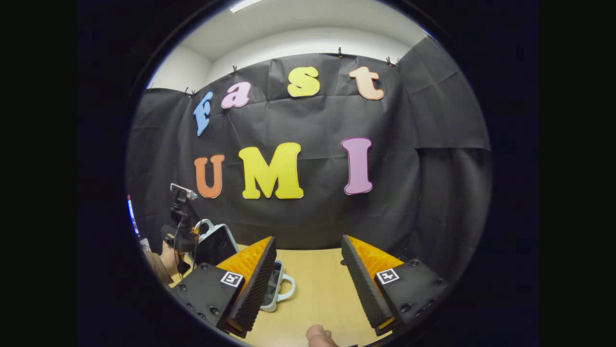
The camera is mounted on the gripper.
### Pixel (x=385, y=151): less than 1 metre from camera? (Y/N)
Y

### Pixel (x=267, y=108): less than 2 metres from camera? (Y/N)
Y

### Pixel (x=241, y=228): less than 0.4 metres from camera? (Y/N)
N

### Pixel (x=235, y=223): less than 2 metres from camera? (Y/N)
Y

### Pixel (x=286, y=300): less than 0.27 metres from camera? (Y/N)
N

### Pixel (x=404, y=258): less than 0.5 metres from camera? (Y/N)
N

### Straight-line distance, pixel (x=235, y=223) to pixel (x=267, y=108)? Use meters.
0.774 metres

